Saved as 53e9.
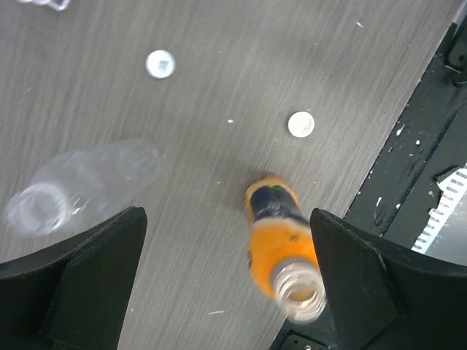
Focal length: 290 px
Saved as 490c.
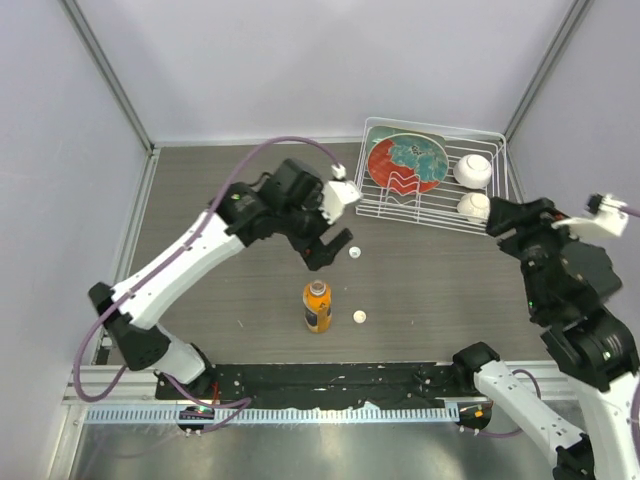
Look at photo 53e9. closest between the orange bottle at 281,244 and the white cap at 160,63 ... the orange bottle
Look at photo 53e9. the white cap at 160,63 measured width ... 34 millimetres
